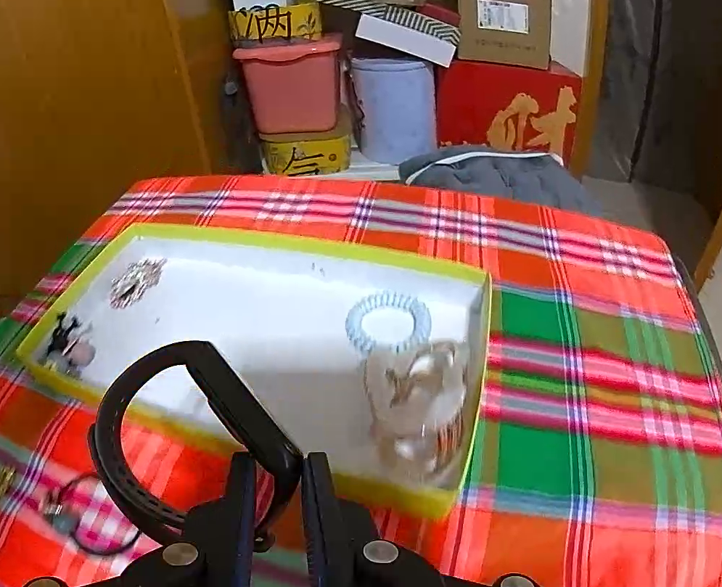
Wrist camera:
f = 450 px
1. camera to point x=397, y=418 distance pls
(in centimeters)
18.8 centimeters.
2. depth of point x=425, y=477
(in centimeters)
17.5 centimeters.
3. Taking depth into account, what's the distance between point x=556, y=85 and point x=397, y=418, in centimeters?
110.9 centimeters.
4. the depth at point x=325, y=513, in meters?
0.085 meters.
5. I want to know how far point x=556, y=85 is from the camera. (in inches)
38.6 inches.
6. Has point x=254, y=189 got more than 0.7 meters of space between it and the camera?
No.
